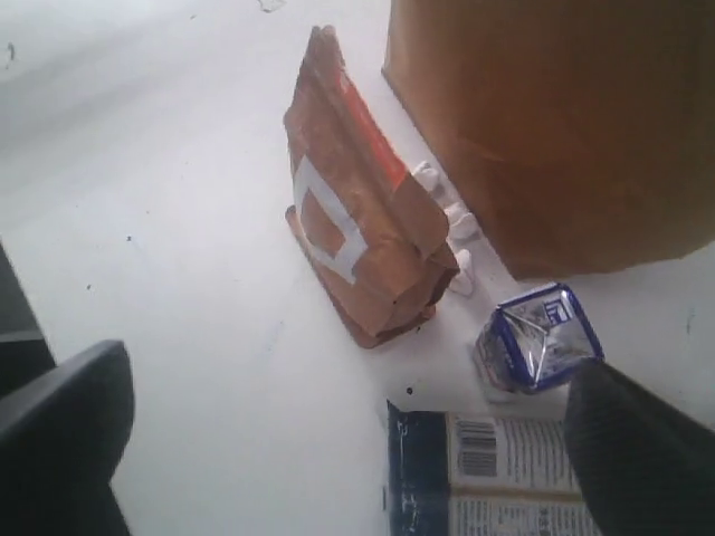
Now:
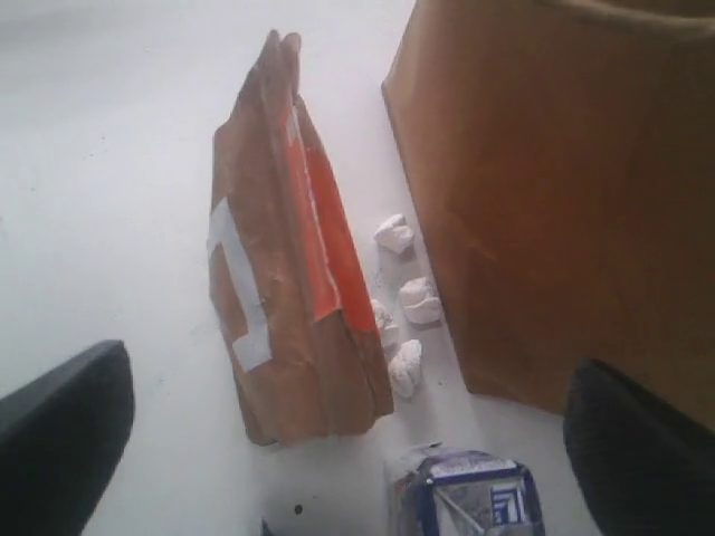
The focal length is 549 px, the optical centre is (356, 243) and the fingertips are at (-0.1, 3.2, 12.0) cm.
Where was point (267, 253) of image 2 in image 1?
[345, 179]
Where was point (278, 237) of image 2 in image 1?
[351, 162]
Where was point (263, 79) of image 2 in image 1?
[314, 62]
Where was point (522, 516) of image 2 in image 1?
[569, 315]
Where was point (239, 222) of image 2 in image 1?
[319, 167]
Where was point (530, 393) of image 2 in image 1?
[563, 263]
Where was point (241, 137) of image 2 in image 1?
[306, 109]
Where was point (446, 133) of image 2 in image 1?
[442, 80]
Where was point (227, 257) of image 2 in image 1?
[316, 195]
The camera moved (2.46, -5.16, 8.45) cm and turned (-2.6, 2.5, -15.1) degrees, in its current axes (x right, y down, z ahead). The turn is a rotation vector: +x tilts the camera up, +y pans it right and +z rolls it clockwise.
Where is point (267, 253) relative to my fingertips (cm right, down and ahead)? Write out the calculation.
Same point in image 1: (345, 179)
Lens distortion: small
Corrected for the turn = (345, 179) rotated by (2.6, -2.5, 15.1) degrees = (342, 150)
Disparity in y = 150 - 253 = -103 px
Pixels from centre = 150 - 243 = -93 px
Depth = (focal length * move down - pixels from centre * move ahead) / disparity = (549 * (-5.16) - (-93) * 8.45) / (-103) = (-2832.84 - (-785.85)) / (-103) = -2046.99 / (-103) = 19.9 cm
Right of the camera = (x - centre x) * depth / focal length = (267 - 356) * 19.9 / 549 = -3.2 cm
Down from the camera = (y - centre y) * depth / focal length = (253 - 243) * 19.9 / 549 = 0.4 cm
Offset = (right, down, depth) - fingertips = (-3.2, 0.4, 19.9) - (-0.1, 3.2, 12.0) = (-3.1, -2.8, 7.9) cm
Between the fingers? no
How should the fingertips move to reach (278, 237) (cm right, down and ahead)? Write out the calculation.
Same point in image 1: (351, 162)
Lens distortion: small
Corrected for the turn = (351, 162) rotated by (2.6, -2.5, 15.1) degrees = (352, 135)
Disparity in y = 135 - 237 = -102 px
Pixels from centre = 135 - 243 = -108 px
Depth = (focal length * move down - pixels from centre * move ahead) / disparity = (549 * (-5.16) - (-108) * 8.45) / (-102) = (-2832.84 - (-912.6)) / (-102) = -1920.24 / (-102) = 18.8 cm
Right of the camera = (x - centre x) * depth / focal length = (278 - 356) * 18.8 / 549 = -2.7 cm
Down from the camera = (y - centre y) * depth / focal length = (237 - 243) * 18.8 / 549 = -0.2 cm
Offset = (right, down, depth) - fingertips = (-2.7, -0.2, 18.8) - (-0.1, 3.2, 12.0) = (-2.6, -3.4, 6.8) cm
Between the fingers? no
